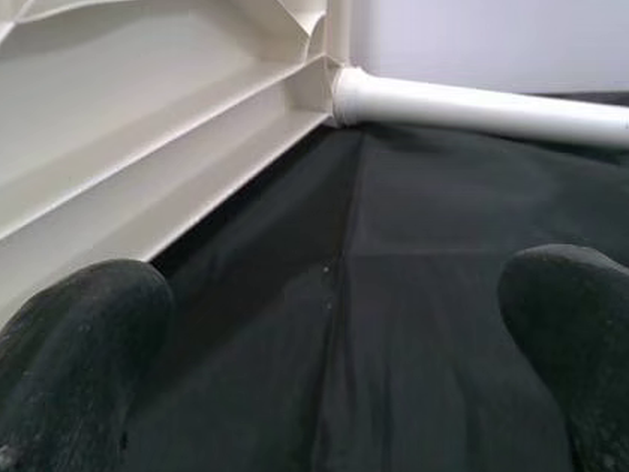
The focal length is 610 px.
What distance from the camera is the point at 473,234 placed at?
1.253 ft

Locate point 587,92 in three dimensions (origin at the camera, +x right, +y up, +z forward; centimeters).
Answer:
(24.3, 12.8, 54.7)

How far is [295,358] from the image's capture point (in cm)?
25.7

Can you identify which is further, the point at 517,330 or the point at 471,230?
the point at 471,230

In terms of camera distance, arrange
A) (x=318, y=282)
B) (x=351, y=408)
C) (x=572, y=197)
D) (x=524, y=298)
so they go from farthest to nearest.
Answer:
(x=572, y=197) → (x=318, y=282) → (x=351, y=408) → (x=524, y=298)

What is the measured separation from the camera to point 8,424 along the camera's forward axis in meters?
0.058

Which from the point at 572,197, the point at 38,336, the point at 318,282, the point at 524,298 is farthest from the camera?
the point at 572,197

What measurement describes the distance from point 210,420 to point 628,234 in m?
0.296

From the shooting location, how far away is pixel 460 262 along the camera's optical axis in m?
0.342

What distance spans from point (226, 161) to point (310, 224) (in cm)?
7.3

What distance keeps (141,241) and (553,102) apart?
400 millimetres

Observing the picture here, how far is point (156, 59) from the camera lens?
0.309 metres

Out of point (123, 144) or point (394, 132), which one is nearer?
point (123, 144)

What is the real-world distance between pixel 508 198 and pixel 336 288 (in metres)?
0.190

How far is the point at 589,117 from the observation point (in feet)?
1.767

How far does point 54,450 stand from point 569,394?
0.065 meters

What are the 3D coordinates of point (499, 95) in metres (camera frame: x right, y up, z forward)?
(0.167, 0.127, 0.552)

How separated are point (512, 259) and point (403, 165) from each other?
40.4cm

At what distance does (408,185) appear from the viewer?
18.22 inches

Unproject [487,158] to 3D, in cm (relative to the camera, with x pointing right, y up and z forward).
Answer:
(14.5, 6.6, 51.7)

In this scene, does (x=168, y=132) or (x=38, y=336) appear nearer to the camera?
(x=38, y=336)

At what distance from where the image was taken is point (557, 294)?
88mm

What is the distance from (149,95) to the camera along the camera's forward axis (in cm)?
31.1
